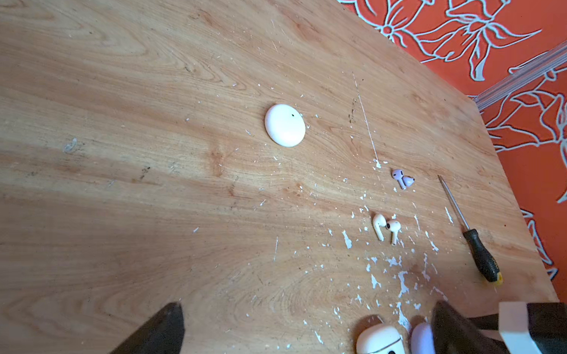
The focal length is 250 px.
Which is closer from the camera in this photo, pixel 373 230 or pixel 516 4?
pixel 373 230

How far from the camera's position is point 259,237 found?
0.244 m

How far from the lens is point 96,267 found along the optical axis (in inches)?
7.13

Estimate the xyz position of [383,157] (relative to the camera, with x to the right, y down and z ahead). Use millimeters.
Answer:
(162, -30, 394)

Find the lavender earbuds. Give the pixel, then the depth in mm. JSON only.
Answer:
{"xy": [403, 177], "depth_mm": 391}

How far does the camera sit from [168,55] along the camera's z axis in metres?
0.269

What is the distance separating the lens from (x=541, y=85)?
2.228 feet

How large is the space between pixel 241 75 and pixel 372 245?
0.253 meters

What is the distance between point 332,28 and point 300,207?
0.354 meters

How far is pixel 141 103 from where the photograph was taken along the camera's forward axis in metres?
0.237

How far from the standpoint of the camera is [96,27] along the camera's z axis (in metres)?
0.243

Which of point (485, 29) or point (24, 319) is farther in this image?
point (485, 29)

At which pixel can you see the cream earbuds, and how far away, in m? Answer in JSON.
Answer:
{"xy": [380, 222], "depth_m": 0.320}

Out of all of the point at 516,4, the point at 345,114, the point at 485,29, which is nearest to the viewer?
the point at 345,114

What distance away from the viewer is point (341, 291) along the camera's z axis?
264 millimetres

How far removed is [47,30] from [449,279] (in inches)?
20.72

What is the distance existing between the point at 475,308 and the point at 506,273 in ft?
0.529

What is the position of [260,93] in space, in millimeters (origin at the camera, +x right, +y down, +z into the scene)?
(-27, -96, 313)

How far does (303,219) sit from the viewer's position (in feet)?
0.904

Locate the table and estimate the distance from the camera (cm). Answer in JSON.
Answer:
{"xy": [93, 69], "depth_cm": 22.8}
